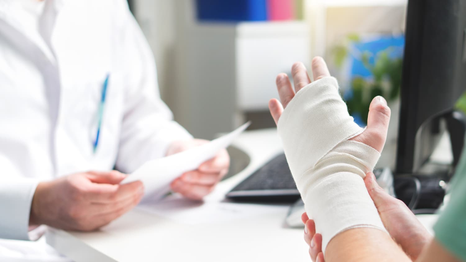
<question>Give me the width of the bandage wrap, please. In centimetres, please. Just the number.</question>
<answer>9.9</answer>
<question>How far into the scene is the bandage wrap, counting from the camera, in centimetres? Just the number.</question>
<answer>73.6</answer>
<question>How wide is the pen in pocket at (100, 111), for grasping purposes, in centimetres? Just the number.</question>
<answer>0.9</answer>
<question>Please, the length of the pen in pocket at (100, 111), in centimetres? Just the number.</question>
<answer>14.6</answer>
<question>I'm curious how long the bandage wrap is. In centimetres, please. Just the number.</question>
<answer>17.5</answer>
